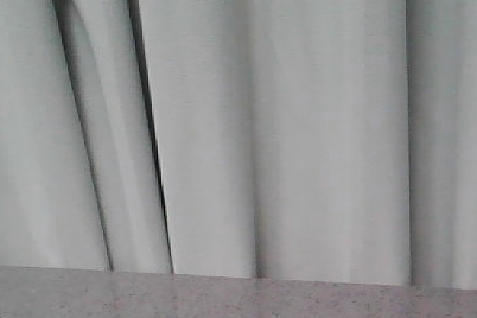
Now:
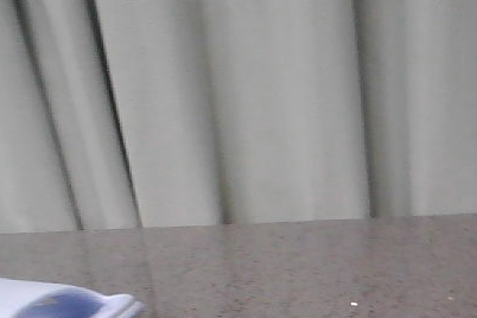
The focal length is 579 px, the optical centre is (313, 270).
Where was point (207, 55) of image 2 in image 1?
[256, 107]
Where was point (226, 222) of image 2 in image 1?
[260, 275]
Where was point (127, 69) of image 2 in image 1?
[174, 117]
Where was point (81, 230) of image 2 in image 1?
[111, 271]
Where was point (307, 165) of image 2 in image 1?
[349, 227]
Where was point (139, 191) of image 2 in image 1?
[174, 237]
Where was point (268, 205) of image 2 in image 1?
[304, 262]
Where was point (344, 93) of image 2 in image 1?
[394, 158]
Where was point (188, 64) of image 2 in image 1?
[236, 116]
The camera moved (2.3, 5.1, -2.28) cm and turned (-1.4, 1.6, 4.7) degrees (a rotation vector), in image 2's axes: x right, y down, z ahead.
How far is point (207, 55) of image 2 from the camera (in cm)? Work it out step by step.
Match in image 1: (256, 107)
Lens distortion: small
With the camera's turn undone = (256, 107) rotated by (1.4, -1.6, -4.7) degrees = (225, 97)
Parallax in y = 97 − 55 = 42 px
Pixels from centre = 97 − 270 = -173 px
Depth = (focal length × move down − pixels from centre × move ahead) / parallax = (579 × 5.1 − (-173) × (-2.28)) / 42 = (2952.9 − 394.44) / 42 = 2558.46 / 42 = 60.9 cm
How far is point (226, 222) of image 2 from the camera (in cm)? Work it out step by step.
Match in image 1: (260, 275)
Lens distortion: small
With the camera's turn undone = (260, 275) rotated by (1.4, -1.6, -4.7) degrees = (244, 266)
Parallax in y = 266 − 222 = 44 px
Pixels from centre = 266 − 270 = -4 px
Depth = (focal length × move down − pixels from centre × move ahead) / parallax = (579 × 5.1 − (-4) × (-2.28)) / 44 = (2952.9 − 9.12) / 44 = 2943.78 / 44 = 66.9 cm
